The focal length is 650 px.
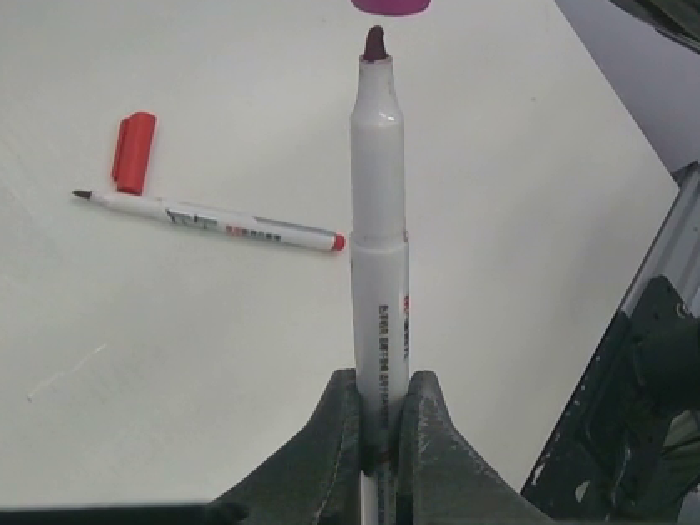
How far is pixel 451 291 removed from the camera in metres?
0.406

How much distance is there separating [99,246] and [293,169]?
0.378 feet

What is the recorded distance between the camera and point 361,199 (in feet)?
0.330

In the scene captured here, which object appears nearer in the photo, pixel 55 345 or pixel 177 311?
pixel 55 345

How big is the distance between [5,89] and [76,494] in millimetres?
173

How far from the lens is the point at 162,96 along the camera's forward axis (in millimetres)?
339

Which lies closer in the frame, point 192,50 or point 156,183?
point 156,183

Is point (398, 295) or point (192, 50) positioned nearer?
point (398, 295)

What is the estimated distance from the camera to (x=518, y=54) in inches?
21.49

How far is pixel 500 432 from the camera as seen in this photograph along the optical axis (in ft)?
1.271

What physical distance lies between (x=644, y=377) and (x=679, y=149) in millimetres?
322

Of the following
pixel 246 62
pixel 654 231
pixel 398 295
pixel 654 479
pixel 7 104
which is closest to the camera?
pixel 398 295

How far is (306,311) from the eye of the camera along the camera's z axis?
34.3 centimetres

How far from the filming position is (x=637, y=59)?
641 mm

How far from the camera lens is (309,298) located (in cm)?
34.6

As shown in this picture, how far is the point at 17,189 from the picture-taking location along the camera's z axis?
0.938 feet

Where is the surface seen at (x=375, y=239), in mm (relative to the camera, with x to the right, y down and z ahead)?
(4, -4, 103)

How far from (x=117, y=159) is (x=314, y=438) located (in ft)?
0.791

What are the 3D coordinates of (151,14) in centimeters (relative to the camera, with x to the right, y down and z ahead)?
(-10.2, -12.9, 35.3)

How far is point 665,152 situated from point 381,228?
0.676 metres

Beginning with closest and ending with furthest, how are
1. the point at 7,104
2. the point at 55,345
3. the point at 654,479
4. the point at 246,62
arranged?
the point at 55,345, the point at 7,104, the point at 246,62, the point at 654,479

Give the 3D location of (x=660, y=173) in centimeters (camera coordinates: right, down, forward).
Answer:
(31.5, -9.1, 62.8)

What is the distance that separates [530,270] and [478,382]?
0.107 metres
